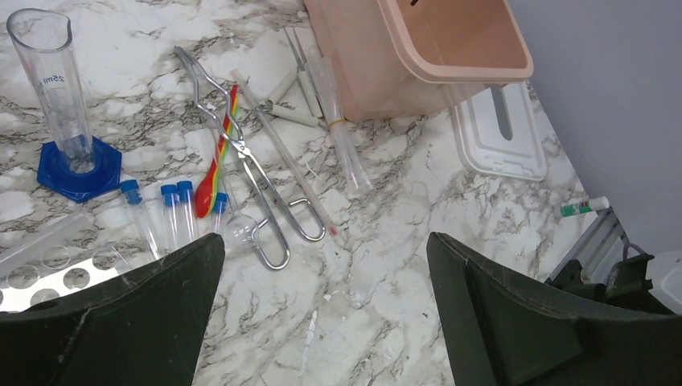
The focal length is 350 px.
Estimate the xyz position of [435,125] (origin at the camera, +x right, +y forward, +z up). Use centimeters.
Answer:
(13.5, 51.5, 10.5)

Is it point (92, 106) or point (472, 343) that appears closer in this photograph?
point (472, 343)

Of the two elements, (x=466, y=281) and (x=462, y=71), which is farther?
(x=462, y=71)

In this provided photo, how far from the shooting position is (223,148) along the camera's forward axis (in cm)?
33.4

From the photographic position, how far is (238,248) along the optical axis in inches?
12.47

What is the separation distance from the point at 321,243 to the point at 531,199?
1.367ft

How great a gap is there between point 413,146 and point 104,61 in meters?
0.356

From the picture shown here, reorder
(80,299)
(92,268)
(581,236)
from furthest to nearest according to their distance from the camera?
1. (581,236)
2. (92,268)
3. (80,299)

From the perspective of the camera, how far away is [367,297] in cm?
37.7

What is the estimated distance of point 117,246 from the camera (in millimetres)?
272

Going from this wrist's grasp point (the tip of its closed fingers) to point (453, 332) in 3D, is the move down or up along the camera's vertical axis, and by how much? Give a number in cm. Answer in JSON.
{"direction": "down", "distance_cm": 2.7}

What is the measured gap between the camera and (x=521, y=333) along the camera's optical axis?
0.075 meters

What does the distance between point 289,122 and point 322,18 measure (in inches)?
5.32

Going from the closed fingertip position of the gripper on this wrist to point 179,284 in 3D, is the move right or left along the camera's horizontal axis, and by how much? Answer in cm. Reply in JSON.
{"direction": "left", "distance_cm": 4.3}

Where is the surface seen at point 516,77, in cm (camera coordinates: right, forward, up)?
(18.9, 37.9, 13.1)

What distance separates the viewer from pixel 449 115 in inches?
21.24

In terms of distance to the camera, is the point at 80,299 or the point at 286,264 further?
the point at 286,264

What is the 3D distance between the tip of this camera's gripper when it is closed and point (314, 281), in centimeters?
21.2

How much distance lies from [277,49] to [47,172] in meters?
0.257

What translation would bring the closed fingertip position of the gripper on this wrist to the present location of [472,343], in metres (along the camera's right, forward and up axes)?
(0.045, -0.047, -0.024)

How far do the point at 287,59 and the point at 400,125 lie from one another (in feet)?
0.565

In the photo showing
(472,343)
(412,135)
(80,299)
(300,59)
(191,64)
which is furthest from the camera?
(412,135)

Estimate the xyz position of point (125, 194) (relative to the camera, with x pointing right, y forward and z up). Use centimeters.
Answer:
(-17.5, 27.6, 0.2)

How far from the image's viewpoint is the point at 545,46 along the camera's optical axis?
2.281 feet

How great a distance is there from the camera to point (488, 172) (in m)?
0.535

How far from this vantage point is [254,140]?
357 millimetres

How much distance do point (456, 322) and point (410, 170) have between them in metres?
0.359
